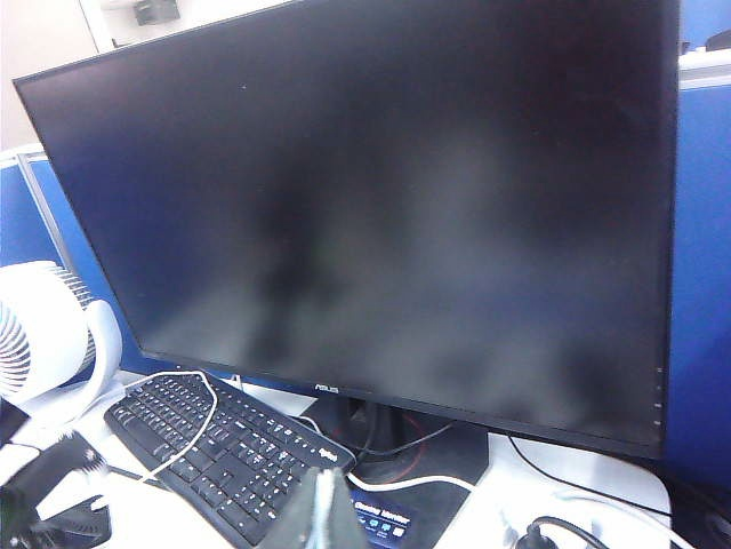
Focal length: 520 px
Question: Range to the surface at (667, 248)? Reply in plain English.
Answer: Close to 29.2 centimetres.

Question: Quick one: the surface at (701, 267) or the surface at (641, 416), which is farther out from the camera? Reply in plain English.
Answer: Looks like the surface at (701, 267).

Question: Now find how far the surface at (97, 390) is from the surface at (667, 248). Reply in plain English.
Answer: Straight line: 65.6 centimetres.

Question: Is the surface at (535, 456) nearer to the camera than the surface at (97, 390), or the other way round? Reply in plain English.
Answer: That would be the surface at (535, 456).

